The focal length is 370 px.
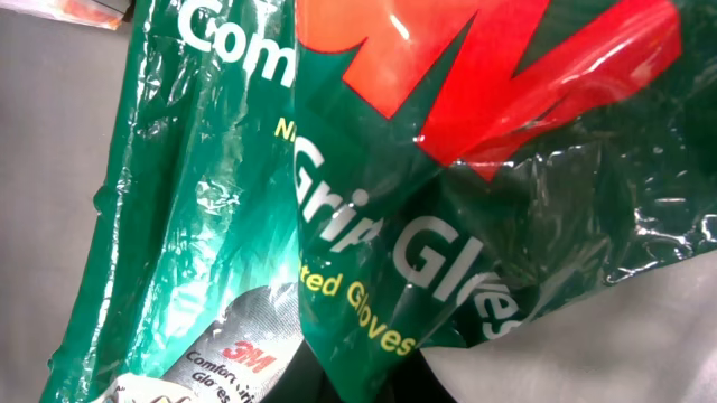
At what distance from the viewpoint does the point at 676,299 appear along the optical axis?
0.09 m

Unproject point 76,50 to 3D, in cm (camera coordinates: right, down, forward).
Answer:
(-6.7, -3.6, 8.5)

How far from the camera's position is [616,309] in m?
0.09

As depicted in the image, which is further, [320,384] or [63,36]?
[63,36]

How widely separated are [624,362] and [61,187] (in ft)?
0.51

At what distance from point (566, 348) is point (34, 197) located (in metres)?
0.15

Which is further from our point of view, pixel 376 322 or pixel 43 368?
pixel 43 368

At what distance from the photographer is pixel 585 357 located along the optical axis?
97mm

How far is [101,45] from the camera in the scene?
84 millimetres

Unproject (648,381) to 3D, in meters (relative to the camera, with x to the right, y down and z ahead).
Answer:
(0.076, 0.047, 0.095)

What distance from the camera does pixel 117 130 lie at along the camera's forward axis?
0.09 metres

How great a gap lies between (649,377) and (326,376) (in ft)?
0.29

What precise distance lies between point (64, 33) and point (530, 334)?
138 mm

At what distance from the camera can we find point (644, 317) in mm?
92

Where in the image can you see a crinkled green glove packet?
(448, 168)

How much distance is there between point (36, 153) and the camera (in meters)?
0.09

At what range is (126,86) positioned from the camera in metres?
0.09

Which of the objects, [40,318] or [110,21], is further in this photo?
[40,318]
